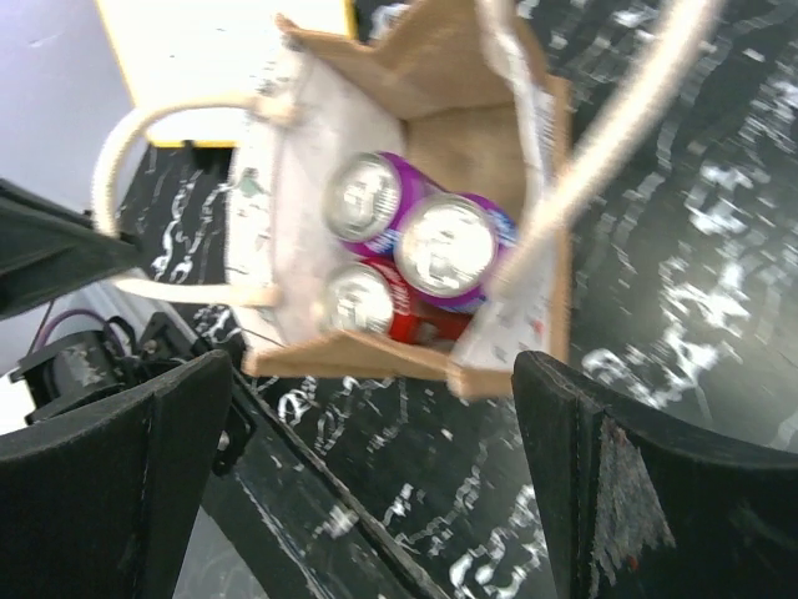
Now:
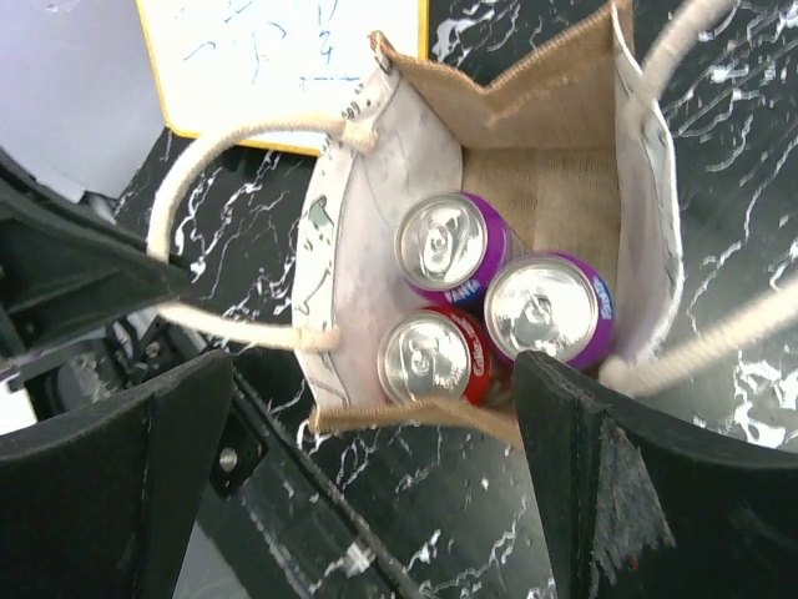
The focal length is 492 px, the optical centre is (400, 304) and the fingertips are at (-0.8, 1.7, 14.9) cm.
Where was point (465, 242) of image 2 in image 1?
[381, 195]
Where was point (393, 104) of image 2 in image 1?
[311, 80]
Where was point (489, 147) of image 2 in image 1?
[421, 115]
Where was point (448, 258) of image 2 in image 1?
[367, 212]
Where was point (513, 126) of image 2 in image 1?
[419, 85]
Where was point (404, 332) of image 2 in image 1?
[338, 286]
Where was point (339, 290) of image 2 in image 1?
[279, 254]
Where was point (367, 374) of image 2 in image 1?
[311, 329]
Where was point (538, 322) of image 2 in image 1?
[444, 256]
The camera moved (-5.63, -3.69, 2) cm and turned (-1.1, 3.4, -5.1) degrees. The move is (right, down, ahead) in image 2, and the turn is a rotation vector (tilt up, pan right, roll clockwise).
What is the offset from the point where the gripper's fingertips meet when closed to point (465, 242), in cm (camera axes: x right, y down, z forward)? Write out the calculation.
Same point in image 1: (381, 195)
Lens distortion: small
Corrected for the turn = (381, 195) rotated by (1.1, -3.4, 5.1) degrees = (362, 182)
Shift in x = 362 - 465 = -103 px
Pixels from centre = 362 - 400 = -38 px
Depth = (focal length * move right - pixels from centre * move ahead) / shift = (492 * (-5.63) - (-38) * 2) / (-103) = (-2769.96 - (-76)) / (-103) = -2693.96 / (-103) = 26.2 cm
Right of the camera = (x - centre x) * depth / focal length = (465 - 400) * 26.2 / 492 = 3.5 cm
Down from the camera = (y - centre y) * depth / focal length = (242 - 304) * 26.2 / 492 = -3.3 cm
From the fingertips = (right, down, depth) - fingertips = (3.5, -3.3, 26.2) - (-0.8, 1.7, 14.9) = (4.3, -5.0, 11.3) cm
Between the fingers? no
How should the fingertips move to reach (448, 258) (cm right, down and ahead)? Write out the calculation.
Same point in image 1: (367, 212)
Lens distortion: small
Corrected for the turn = (367, 212) rotated by (1.1, -3.4, 5.1) degrees = (346, 198)
Shift in x = 346 - 448 = -102 px
Pixels from centre = 346 - 400 = -54 px
Depth = (focal length * move right - pixels from centre * move ahead) / shift = (492 * (-5.63) - (-54) * 2) / (-102) = (-2769.96 - (-108)) / (-102) = -2661.96 / (-102) = 26.1 cm
Right of the camera = (x - centre x) * depth / focal length = (448 - 400) * 26.1 / 492 = 2.5 cm
Down from the camera = (y - centre y) * depth / focal length = (258 - 304) * 26.1 / 492 = -2.4 cm
From the fingertips = (right, down, depth) - fingertips = (2.5, -2.4, 26.1) - (-0.8, 1.7, 14.9) = (3.3, -4.1, 11.2) cm
Between the fingers? no
